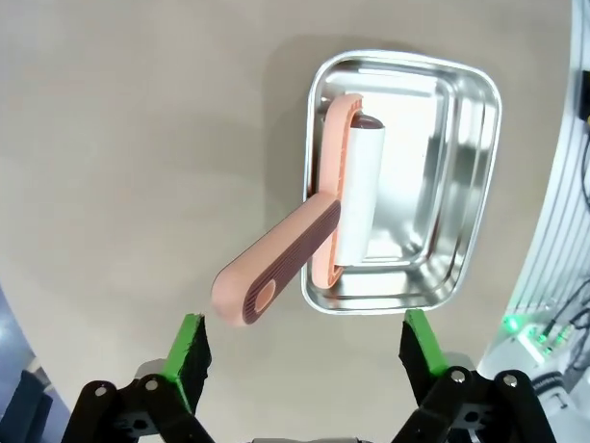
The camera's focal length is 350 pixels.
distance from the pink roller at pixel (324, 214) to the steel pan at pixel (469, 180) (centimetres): 12.1
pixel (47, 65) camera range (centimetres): 21.2
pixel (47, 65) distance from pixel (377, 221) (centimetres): 30.7
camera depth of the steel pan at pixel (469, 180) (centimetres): 23.5
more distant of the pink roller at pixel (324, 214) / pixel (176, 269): pixel (176, 269)
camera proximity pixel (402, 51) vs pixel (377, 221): pixel (402, 51)
